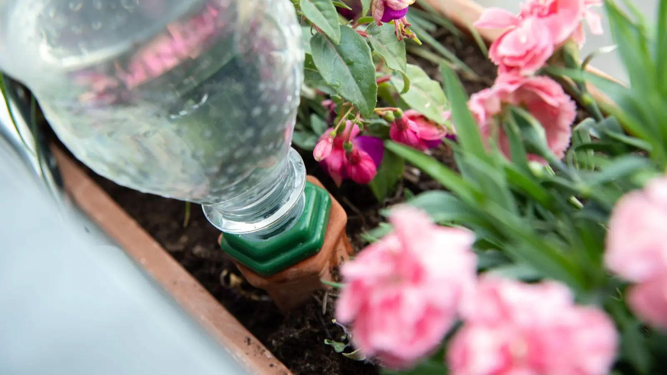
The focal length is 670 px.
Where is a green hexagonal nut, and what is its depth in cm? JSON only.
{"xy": [287, 239], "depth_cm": 20.6}
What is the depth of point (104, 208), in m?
0.303
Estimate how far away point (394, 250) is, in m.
0.108
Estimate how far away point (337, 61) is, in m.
0.189
